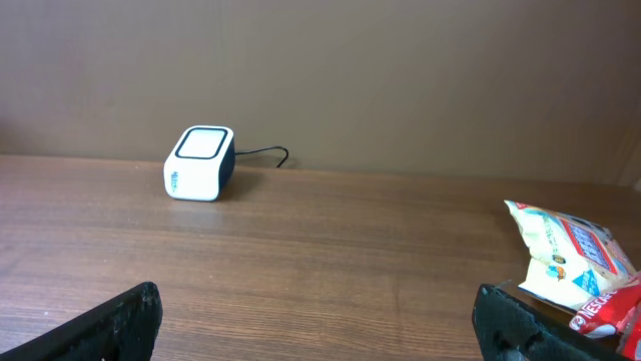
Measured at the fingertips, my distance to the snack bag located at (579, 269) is 14.2 inches.
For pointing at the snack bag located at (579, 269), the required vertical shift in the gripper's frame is down.
